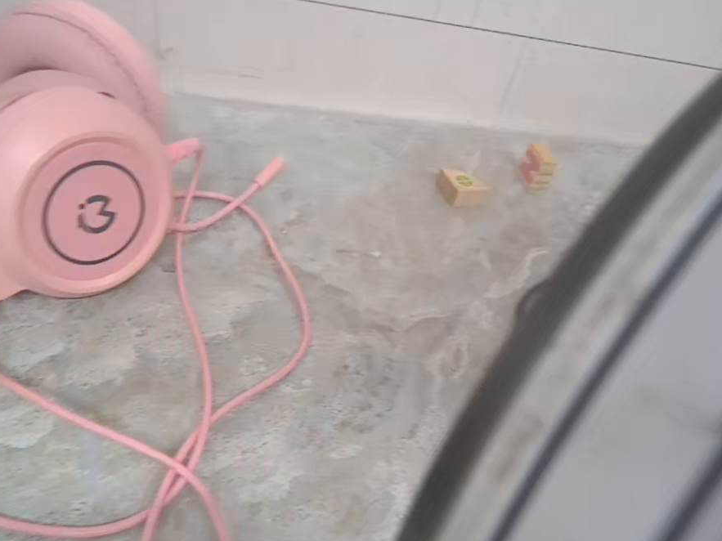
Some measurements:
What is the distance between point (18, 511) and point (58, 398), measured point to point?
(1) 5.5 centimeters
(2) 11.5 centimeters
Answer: 1
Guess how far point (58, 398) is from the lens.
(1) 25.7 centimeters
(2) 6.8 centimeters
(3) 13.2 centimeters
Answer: 1
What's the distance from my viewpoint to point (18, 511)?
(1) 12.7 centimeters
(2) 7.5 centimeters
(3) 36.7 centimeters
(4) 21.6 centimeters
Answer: 4
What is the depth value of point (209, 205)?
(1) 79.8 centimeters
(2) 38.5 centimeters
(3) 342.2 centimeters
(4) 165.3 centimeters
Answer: 2
